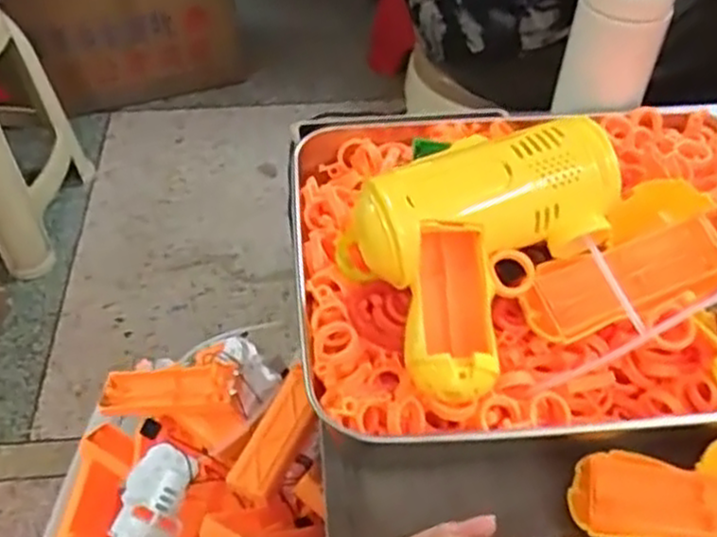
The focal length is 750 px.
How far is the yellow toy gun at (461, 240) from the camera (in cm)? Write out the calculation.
Edge pixels: (601, 127), (412, 380)
True size ≈ 15.6 cm
Apparent size = √((601 - 412)² + (380 - 127)²) = 316 px
Depth = focal length × true size / apparent size = 750 × 15.6 / 316 = 37.0 cm
